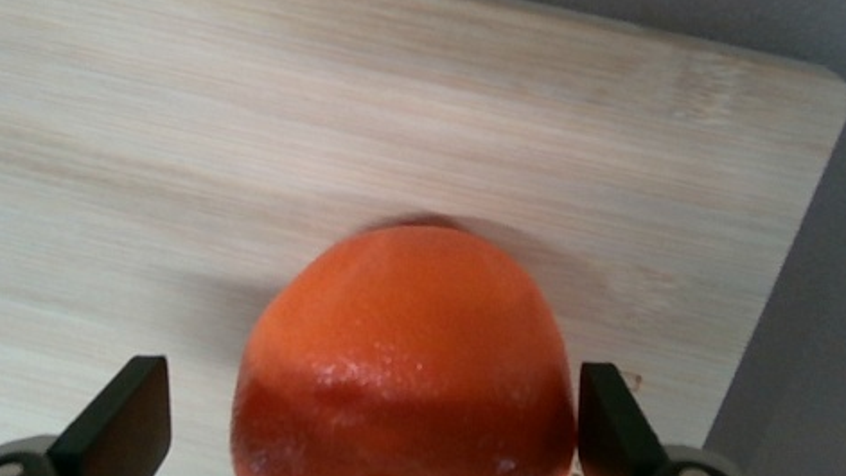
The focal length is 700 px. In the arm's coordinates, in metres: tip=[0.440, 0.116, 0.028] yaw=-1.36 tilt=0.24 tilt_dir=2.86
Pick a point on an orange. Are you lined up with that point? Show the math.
Orange: at (405, 381)
Where the gripper would land: (375, 400)
Gap right in the picture ≈ 0.012 m
Gap up in the picture ≈ 0.025 m
Picture right, in the arm's axes = (cos(yaw), sin(yaw)) = (cos(-1.36), sin(-1.36)) = (0.209, -0.978)
Picture up, in the arm's axes = (-sin(yaw), cos(yaw)) = (0.978, 0.209)
Move = gap right · picture right + gap up · picture up = 0.012 · (0.209, -0.978) + 0.025 · (0.978, 0.209) = (0.027, -0.007) m
Goal = tip + move = (0.440, 0.116) + (0.027, -0.007) = (0.467, 0.109) m
Distance to move = √(0.027² + (-0.007)²) = 0.028 m
Lined up (within 0.02 m)? 0.028 ≥ 0.02, so no
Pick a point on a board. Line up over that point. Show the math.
Board: at (198, 112)
Where the gripper would land: (375, 400)
Gap right in the picture ≈ -0.044 m
Gap up in the picture ≈ 0.065 m
Picture right, in the arm's axes = (cos(yaw), sin(yaw)) = (cos(-1.36), sin(-1.36)) = (0.209, -0.978)
Picture up, in the arm's axes = (-sin(yaw), cos(yaw)) = (0.978, 0.209)
Move = gap right · picture right + gap up · picture up = -0.044 · (0.209, -0.978) + 0.065 · (0.978, 0.209) = (0.054, 0.057) m
Goal = tip + move = (0.440, 0.116) + (0.054, 0.057) = (0.494, 0.173) m
Distance to move = √(0.054² + 0.057²) = 0.079 m
Lined up to begin with (within 0.02 m)? 0.079 ≥ 0.02, so no
